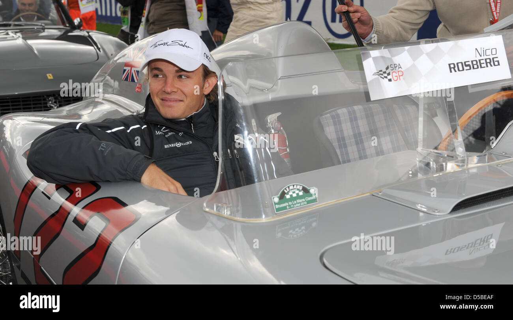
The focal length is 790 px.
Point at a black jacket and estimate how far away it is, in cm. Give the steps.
Location: (148, 148)
Edge pixels: (31, 150), (279, 156)
Apparent size = sqrt((279 - 31)^2 + (156 - 150)^2) = 248 px
Physical size ≈ 69.3 cm
Distance from the camera = focal length * physical size / apparent size = 790 * 69.3 / 248 = 220.8 cm
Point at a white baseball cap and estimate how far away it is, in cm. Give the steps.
Location: (179, 49)
Edge pixels: (148, 45), (210, 53)
Apparent size = sqrt((210 - 148)^2 + (53 - 45)^2) = 63 px
Physical size ≈ 18.4 cm
Distance from the camera = focal length * physical size / apparent size = 790 * 18.4 / 63 = 230.7 cm
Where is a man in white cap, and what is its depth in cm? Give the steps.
Location: (150, 133)
Edge pixels: (51, 182), (216, 87)
Apparent size = sqrt((216 - 51)^2 + (182 - 87)^2) = 190 px
Physical size ≈ 55.9 cm
Distance from the camera = focal length * physical size / apparent size = 790 * 55.9 / 190 = 232.4 cm
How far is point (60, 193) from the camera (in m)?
2.056
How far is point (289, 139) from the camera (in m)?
1.996
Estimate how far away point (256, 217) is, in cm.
175.0
